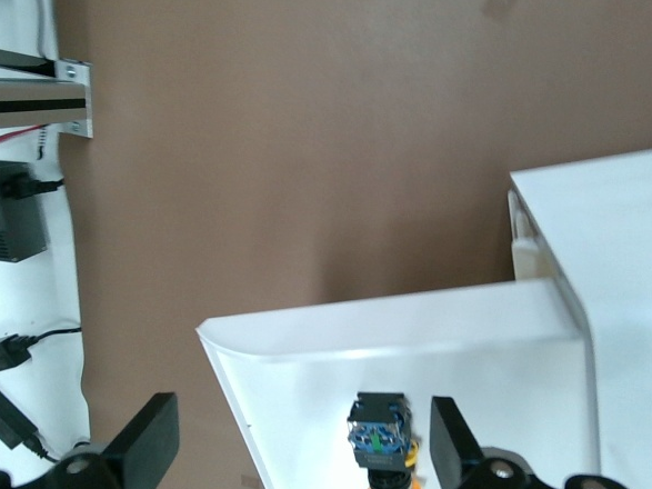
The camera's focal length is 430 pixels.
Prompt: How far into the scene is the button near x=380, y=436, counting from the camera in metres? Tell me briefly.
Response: 0.270 m from the camera.

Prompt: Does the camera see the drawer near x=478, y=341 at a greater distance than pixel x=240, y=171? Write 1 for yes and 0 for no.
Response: 0

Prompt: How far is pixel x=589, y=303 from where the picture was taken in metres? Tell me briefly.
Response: It's about 0.167 m away.

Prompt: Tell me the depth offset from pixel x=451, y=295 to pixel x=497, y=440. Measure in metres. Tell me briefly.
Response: by 0.038 m

